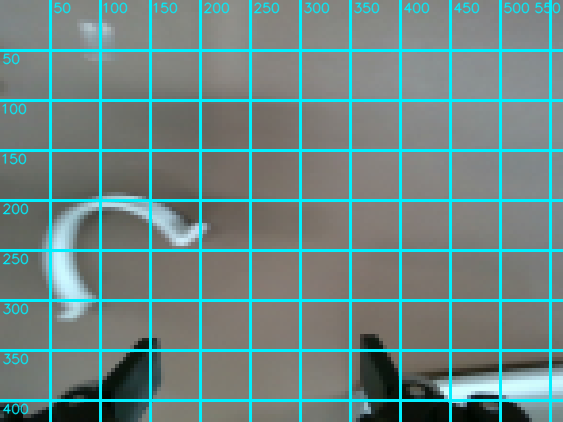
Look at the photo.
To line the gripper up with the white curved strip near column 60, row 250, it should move 0.232 metres to the left and 0.006 metres up.
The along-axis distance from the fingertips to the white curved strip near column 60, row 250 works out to 0.202 metres.
